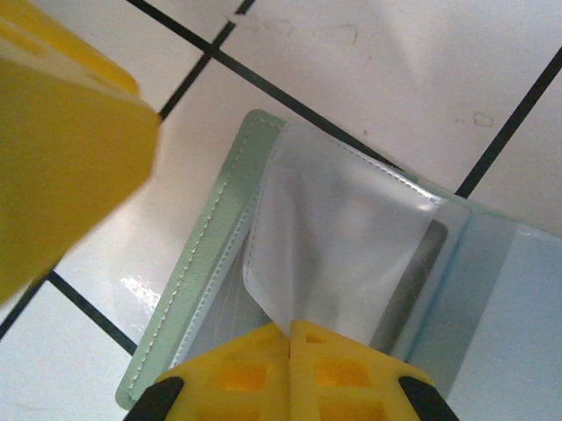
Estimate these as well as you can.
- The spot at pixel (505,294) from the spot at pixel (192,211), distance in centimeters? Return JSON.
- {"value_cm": 9.8}
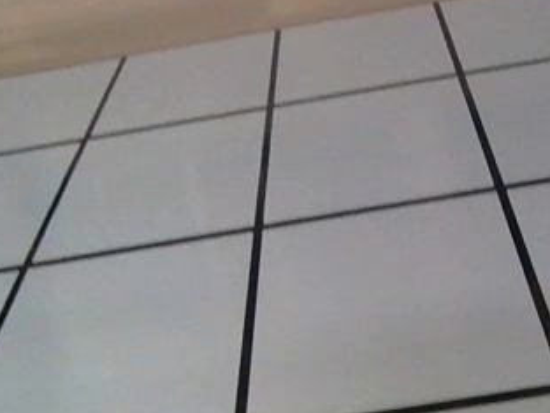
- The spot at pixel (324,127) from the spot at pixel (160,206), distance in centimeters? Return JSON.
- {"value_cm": 8.5}
